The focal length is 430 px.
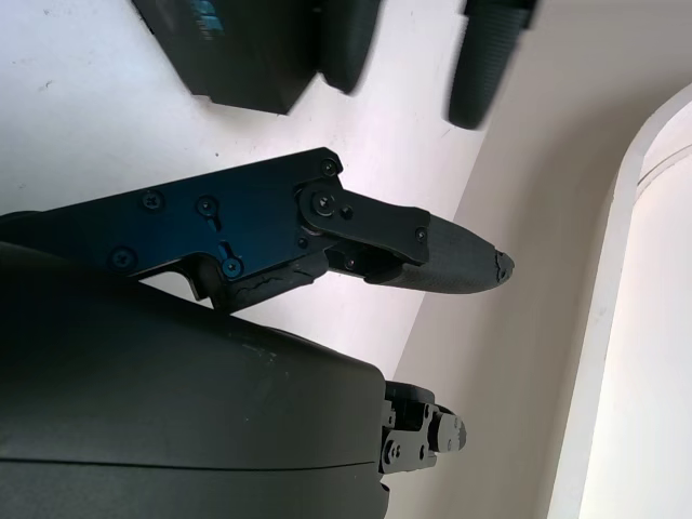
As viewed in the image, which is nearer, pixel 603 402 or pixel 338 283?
pixel 338 283

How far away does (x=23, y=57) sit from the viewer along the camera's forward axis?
0.436 feet

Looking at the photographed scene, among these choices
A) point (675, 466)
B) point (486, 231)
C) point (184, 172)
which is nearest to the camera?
point (184, 172)

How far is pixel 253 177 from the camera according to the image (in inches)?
3.31

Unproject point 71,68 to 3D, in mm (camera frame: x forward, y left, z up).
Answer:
(146, 98, 66)

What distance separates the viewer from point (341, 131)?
324 millimetres

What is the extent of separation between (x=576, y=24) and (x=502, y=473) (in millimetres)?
1174

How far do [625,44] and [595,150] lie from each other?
334 mm

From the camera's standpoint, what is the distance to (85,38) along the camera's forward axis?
5.79 inches

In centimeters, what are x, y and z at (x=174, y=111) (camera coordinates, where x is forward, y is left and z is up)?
(18.7, 8.0, 6.6)

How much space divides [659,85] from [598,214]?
38.7 cm

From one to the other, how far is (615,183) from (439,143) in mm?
411

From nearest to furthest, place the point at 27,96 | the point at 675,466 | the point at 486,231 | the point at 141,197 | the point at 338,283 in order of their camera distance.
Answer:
the point at 141,197
the point at 27,96
the point at 338,283
the point at 675,466
the point at 486,231

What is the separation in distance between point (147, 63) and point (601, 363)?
71.7 cm

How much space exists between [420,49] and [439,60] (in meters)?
0.069

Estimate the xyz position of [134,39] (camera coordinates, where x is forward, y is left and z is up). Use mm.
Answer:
(163, 85, 85)

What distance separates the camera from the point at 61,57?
0.142 m

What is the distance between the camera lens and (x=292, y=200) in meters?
0.088

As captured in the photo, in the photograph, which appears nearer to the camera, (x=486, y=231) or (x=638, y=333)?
(x=638, y=333)

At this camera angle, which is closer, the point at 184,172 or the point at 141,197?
the point at 141,197

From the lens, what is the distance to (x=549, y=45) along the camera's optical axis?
1.168 metres

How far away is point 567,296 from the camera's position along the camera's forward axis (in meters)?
0.909

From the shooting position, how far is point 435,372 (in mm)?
903
